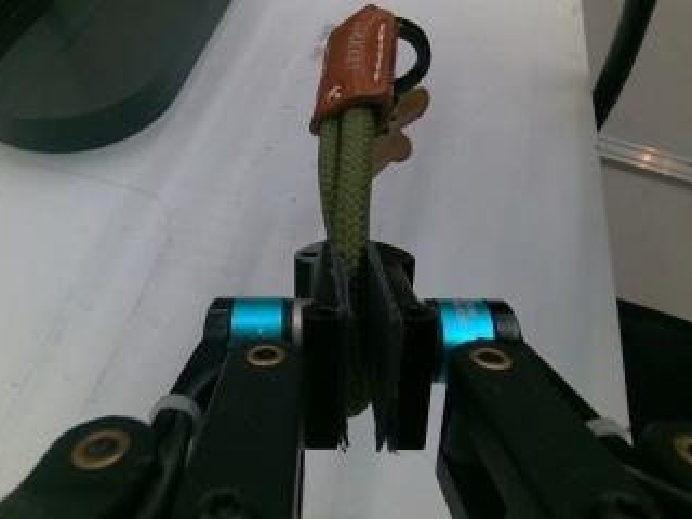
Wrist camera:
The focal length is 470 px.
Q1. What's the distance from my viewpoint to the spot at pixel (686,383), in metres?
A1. Around 0.438 m.

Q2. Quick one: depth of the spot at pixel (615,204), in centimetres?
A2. Around 106.1 cm.

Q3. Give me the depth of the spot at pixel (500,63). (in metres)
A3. Around 0.387 m.

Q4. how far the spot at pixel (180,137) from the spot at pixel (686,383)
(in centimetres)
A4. Around 47.0 cm.

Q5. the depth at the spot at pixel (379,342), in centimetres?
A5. Around 8.3 cm.

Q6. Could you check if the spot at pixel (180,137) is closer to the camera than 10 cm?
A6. Nope.

